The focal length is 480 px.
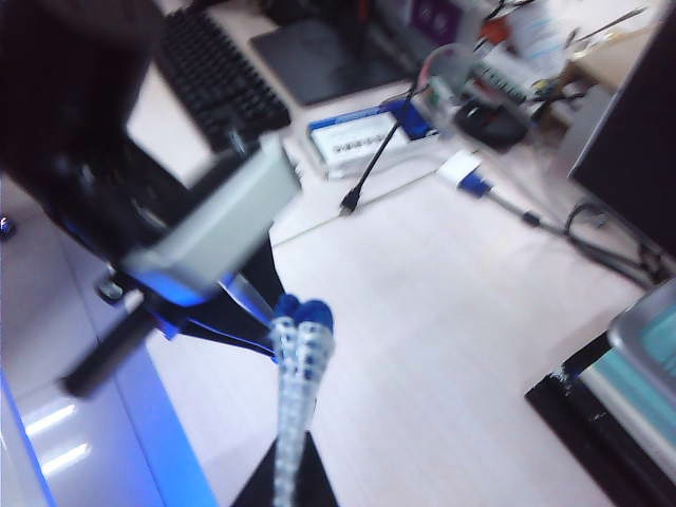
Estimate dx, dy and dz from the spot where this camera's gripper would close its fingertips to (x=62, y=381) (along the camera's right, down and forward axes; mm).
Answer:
(-122, 23, 129)

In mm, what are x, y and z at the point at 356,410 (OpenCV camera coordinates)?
(13, 168, 510)

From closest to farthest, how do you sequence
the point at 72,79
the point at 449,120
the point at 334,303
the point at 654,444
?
the point at 72,79, the point at 654,444, the point at 334,303, the point at 449,120

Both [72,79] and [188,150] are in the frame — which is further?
[188,150]

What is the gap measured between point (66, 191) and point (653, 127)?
417 mm

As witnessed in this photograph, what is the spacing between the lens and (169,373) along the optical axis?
1.730 ft

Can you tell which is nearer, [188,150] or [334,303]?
[334,303]

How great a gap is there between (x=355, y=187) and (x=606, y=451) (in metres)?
0.424

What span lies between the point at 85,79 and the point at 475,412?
46.8 centimetres

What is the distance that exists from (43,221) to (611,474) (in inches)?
28.56

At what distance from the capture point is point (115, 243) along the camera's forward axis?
0.231 m

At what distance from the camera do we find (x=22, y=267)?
0.599 m

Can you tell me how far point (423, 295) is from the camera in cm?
59.9

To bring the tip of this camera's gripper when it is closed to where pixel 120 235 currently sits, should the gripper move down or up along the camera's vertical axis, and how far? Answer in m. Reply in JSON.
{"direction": "up", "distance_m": 0.045}

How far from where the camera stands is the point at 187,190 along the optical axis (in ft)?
0.585

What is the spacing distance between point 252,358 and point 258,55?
59.5cm

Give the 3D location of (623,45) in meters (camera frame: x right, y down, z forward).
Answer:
(0.412, -0.304, 0.710)

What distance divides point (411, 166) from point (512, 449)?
1.367 feet

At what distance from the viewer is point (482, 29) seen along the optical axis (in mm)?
800

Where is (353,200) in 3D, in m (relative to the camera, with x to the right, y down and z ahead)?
(0.013, -0.072, 0.667)

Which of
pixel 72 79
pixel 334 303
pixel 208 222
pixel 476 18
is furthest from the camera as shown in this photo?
pixel 476 18

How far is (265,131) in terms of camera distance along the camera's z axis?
75.7cm

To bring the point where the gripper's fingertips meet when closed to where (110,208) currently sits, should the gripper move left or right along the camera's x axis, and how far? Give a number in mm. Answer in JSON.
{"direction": "left", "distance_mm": 102}

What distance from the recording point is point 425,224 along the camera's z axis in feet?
2.192

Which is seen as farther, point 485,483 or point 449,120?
point 449,120

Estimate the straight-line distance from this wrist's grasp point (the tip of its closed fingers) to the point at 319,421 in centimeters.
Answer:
43.1

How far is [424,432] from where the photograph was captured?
50.0cm
